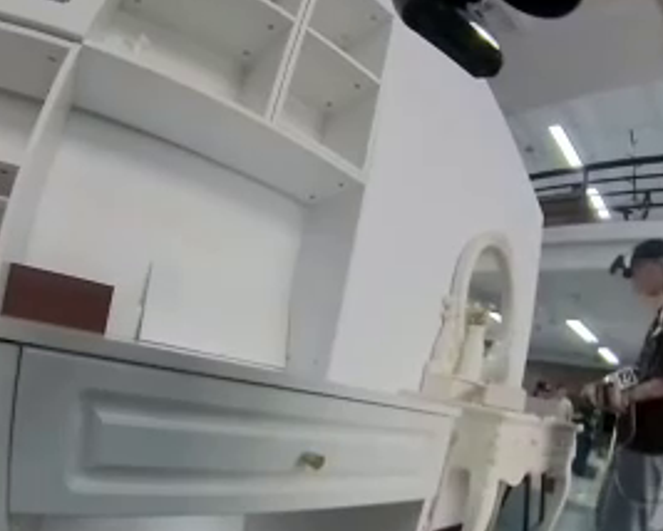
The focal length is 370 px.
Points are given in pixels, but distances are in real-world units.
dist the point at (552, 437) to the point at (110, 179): 1.75 metres.
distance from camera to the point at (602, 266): 3.61 metres.
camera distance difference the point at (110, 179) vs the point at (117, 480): 0.57 metres.
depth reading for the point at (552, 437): 1.30 metres.
